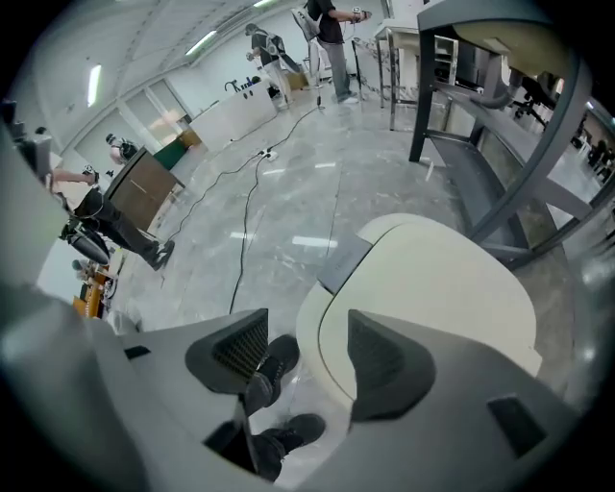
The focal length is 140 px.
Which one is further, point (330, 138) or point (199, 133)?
point (199, 133)

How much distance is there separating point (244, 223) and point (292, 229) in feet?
1.07

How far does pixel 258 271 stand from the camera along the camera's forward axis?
0.64m

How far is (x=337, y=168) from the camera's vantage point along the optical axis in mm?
804

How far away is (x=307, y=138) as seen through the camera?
3.546ft

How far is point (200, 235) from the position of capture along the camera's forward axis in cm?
89.9

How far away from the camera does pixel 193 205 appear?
1.15 metres

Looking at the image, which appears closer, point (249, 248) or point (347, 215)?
point (347, 215)

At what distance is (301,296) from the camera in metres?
0.54

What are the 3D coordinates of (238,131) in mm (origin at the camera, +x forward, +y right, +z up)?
(1635, -1007, 1552)

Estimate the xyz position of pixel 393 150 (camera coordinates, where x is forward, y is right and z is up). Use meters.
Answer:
(0.767, 0.528, 0.582)

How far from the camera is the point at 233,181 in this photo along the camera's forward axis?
1085 mm

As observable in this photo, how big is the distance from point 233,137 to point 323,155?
1.62 m

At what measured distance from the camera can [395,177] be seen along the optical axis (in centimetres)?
66.8

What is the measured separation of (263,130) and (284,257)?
70.22 inches

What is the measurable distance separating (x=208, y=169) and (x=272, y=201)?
1384 mm

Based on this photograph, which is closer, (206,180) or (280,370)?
(280,370)
